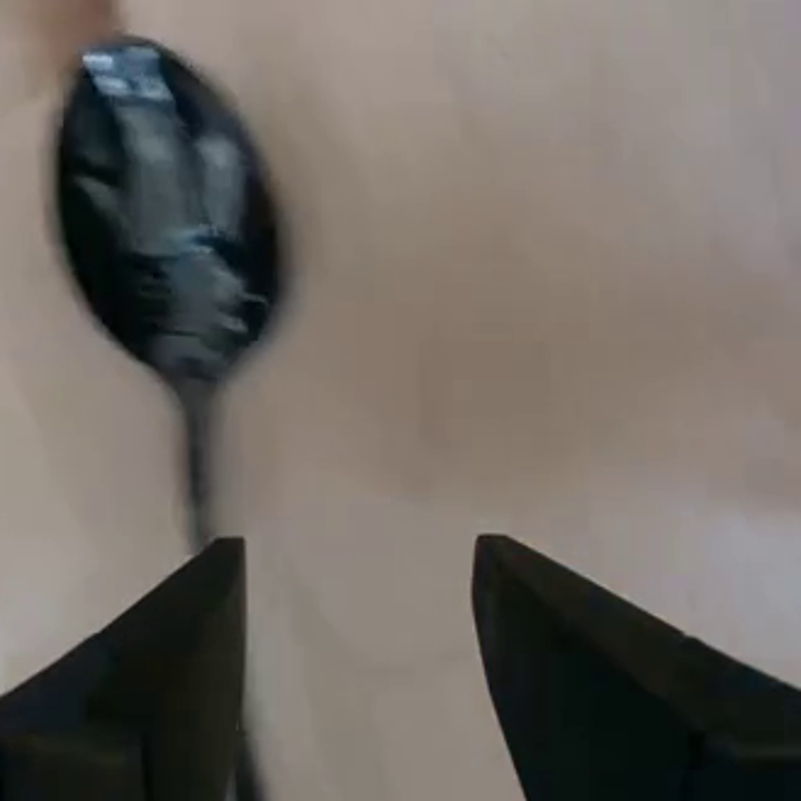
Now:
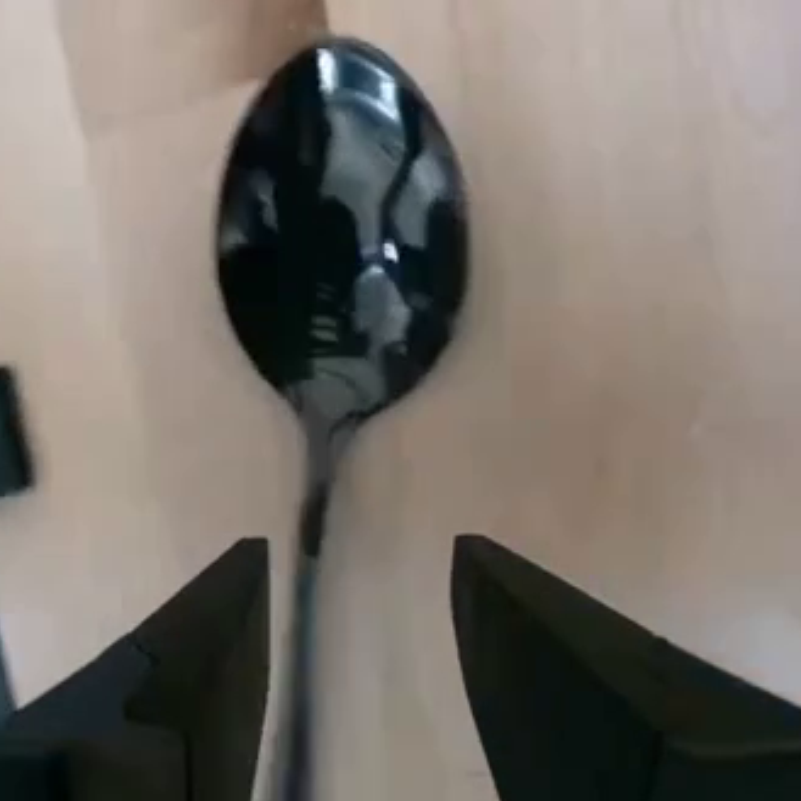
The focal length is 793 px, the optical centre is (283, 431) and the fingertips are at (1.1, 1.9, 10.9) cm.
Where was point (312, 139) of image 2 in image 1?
[111, 138]
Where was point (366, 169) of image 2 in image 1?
[168, 156]
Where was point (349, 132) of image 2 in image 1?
[145, 126]
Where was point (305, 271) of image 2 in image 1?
[138, 257]
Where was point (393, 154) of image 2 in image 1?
[192, 139]
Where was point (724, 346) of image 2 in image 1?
[514, 262]
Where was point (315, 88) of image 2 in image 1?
[99, 91]
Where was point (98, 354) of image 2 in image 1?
out of view
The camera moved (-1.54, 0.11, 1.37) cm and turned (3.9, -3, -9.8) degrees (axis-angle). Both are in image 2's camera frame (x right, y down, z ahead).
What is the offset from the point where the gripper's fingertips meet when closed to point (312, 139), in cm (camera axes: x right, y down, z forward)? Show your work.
In image 1: (111, 138)
Lens distortion: small
Without the rotation = (111, 138) rotated by (-3.9, 3, 9.8) degrees = (203, 179)
Disparity in x = 203 - 312 = -109 px
Pixels from centre = 203 - 283 = -80 px
Depth = (focal length × move right - pixels from centre × move ahead) / disparity = (793 × (-1.54) - (-80) × 1.37) / (-109) = (-1221.22 - (-109.6)) / (-109) = -1111.62 / (-109) = 10.2 cm
Right of the camera = (x - centre x) × depth / focal length = (312 - 283) × 10.2 / 793 = 0.4 cm
Down from the camera = (y - centre y) × depth / focal length = (139 - 431) × 10.2 / 793 = -3.8 cm
From the fingertips = (right, down, depth) - fingertips = (0.4, -3.8, 10.2) - (1.1, 1.9, 10.9) = (-0.7, -5.7, -0.7) cm
Would closing now pinch that exact spot? no
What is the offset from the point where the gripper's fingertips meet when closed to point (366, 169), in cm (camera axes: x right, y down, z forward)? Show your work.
In image 1: (168, 156)
Lens distortion: small
Without the rotation = (168, 156) rotated by (-3.9, 3, 9.8) degrees = (254, 205)
Disparity in x = 254 - 366 = -112 px
Pixels from centre = 254 - 283 = -29 px
Depth = (focal length × move right - pixels from centre × move ahead) / disparity = (793 × (-1.54) - (-29) × 1.37) / (-112) = (-1221.22 - (-39.73)) / (-112) = -1181.49 / (-112) = 10.5 cm
Right of the camera = (x - centre x) × depth / focal length = (366 - 283) × 10.5 / 793 = 1.1 cm
Down from the camera = (y - centre y) × depth / focal length = (169 - 431) × 10.5 / 793 = -3.5 cm
From the fingertips = (right, down, depth) - fingertips = (1.1, -3.5, 10.5) - (1.1, 1.9, 10.9) = (0.0, -5.4, -0.4) cm
Would closing now pinch that exact spot? no
